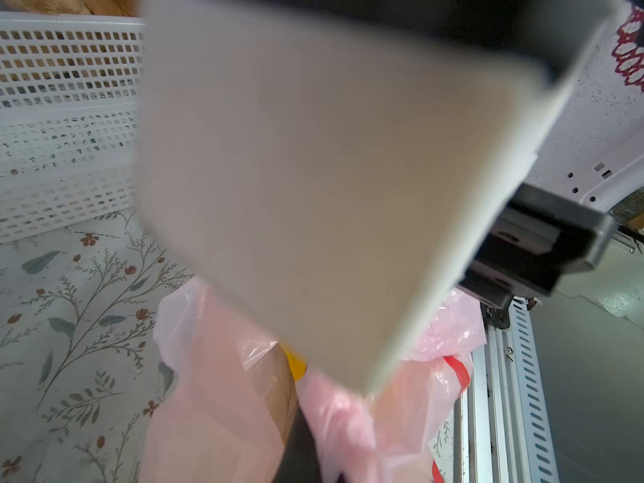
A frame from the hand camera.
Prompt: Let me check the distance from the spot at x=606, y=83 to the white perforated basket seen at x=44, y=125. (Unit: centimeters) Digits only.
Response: 88.5

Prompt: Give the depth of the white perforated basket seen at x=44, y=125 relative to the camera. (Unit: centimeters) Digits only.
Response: 37.5

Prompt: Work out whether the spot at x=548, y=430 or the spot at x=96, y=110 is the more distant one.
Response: spot at x=96, y=110

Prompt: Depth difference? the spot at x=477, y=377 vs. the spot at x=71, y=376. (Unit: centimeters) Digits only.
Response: 10.2

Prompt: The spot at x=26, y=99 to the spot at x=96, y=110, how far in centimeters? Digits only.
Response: 7.3

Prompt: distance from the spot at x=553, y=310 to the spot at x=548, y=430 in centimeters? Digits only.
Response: 19.6

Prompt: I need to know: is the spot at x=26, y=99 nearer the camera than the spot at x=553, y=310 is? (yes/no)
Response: Yes.

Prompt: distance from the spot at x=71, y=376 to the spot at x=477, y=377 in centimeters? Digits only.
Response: 44.6

